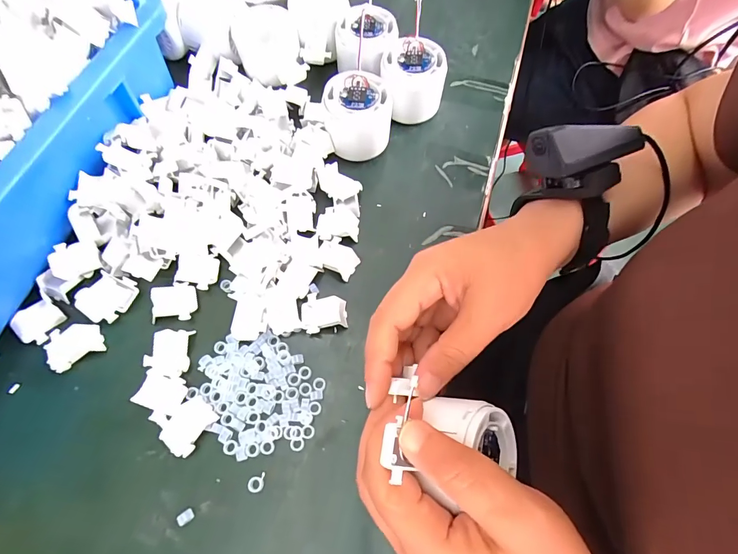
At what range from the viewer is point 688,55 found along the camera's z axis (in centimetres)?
56.3

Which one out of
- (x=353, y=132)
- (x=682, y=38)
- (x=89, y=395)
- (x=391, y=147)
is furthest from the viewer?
(x=682, y=38)

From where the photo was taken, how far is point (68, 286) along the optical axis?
11.34 inches

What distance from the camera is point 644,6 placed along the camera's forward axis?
1.450ft

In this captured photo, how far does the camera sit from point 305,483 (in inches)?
9.71

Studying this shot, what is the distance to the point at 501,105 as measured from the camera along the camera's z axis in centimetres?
38.9

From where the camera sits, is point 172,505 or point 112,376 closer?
point 172,505

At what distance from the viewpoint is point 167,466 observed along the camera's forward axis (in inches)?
9.82

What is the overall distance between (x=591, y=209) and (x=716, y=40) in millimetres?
550

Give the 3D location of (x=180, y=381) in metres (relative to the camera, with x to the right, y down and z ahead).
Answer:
(-0.129, 0.071, 0.265)

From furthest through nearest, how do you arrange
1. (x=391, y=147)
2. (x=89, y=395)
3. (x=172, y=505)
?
(x=391, y=147)
(x=89, y=395)
(x=172, y=505)

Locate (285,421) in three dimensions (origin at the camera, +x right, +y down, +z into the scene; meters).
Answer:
(-0.056, 0.097, 0.257)

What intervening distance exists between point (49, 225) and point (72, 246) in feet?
0.069

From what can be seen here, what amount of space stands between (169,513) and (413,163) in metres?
0.323

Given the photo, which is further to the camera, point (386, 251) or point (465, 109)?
point (465, 109)

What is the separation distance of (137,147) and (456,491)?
33.7cm

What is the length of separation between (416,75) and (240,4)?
0.189 m

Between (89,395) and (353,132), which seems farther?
(353,132)

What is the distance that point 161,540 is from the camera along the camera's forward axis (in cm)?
23.3

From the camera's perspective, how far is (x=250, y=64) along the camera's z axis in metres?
0.373

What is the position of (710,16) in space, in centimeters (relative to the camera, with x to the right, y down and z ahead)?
(47.2, -35.8, 52.6)

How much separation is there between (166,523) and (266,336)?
12.6cm

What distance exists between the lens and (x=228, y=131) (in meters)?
0.333
